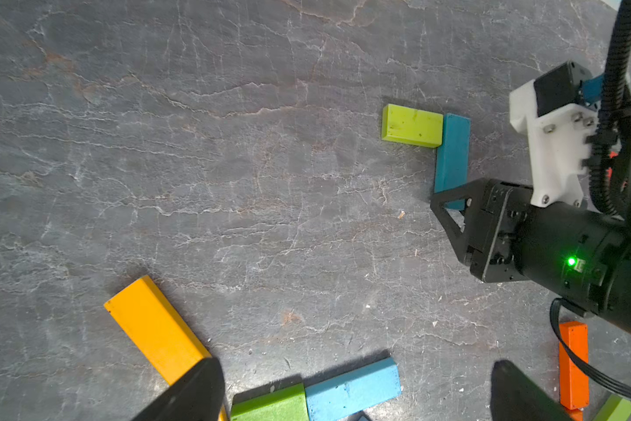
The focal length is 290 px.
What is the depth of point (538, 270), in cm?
19.6
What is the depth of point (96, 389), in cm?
22.1
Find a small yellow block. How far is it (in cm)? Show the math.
Location: (409, 126)
Edges: (383, 121), (442, 131)
Size in the image = sqrt((442 - 383)**2 + (131 - 121)**2) = 60 px
Actual size ~ 6.2 cm
Depth = focal length * actual size / size in the image = 290 * 6.2 / 60 = 30.0 cm
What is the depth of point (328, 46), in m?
0.28
